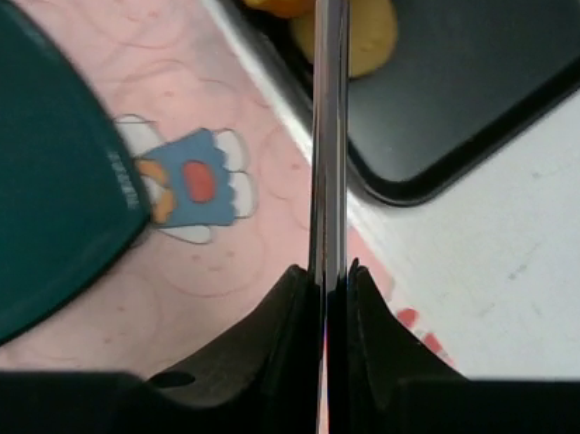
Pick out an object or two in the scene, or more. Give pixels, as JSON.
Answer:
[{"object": "spatula", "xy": [332, 83]}]

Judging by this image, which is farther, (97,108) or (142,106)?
(142,106)

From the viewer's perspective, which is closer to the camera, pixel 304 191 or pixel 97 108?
pixel 97 108

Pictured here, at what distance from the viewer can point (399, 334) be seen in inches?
3.72

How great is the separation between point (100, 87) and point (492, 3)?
10.40 inches

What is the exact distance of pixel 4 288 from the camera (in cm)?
32.3

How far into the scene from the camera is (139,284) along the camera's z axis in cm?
34.8

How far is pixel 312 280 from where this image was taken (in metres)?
0.138

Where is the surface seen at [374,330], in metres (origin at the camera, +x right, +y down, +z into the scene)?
(0.015, 0.020, 0.097)

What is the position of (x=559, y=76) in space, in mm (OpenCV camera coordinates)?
(191, -100, 370)

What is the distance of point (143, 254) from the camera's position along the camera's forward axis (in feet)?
1.141

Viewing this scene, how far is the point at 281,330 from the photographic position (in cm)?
9.9

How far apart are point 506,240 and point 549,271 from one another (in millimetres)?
41

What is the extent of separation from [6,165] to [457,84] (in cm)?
28.0

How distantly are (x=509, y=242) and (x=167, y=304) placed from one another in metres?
0.232

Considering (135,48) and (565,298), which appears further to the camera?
(565,298)

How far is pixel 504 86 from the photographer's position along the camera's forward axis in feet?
1.211

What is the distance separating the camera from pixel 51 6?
13.40 inches
